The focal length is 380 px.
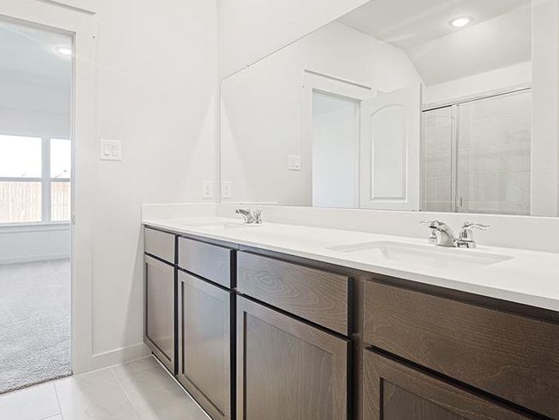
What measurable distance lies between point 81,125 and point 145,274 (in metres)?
0.93

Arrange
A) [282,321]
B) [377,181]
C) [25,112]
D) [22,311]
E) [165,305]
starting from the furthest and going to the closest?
[25,112]
[22,311]
[165,305]
[377,181]
[282,321]

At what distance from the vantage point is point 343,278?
0.96 meters

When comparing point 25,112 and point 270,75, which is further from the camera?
point 25,112

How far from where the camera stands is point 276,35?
2.11 metres

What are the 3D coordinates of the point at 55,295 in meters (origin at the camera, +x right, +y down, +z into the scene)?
(-2.18, 0.83, 3.73)

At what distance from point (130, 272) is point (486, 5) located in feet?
7.16

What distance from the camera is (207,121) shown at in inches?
102

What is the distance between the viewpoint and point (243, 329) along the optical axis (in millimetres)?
1347

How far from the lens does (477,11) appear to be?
4.18ft

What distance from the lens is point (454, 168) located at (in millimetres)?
1333

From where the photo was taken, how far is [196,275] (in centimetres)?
168

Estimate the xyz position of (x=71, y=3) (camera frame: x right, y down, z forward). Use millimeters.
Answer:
(-1146, -1138, 2046)

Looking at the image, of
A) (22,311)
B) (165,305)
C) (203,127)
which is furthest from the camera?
(22,311)

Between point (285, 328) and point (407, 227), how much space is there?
25.0 inches

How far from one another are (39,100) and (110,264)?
168 inches

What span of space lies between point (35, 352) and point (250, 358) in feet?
5.94

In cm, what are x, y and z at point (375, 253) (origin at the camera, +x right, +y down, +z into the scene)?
(33, 15, 130)

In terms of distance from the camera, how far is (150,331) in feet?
7.38

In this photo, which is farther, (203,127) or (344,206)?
(203,127)

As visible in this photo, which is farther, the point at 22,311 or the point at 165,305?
the point at 22,311

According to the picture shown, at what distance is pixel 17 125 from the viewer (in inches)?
203

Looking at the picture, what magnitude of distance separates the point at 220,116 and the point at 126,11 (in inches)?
32.8
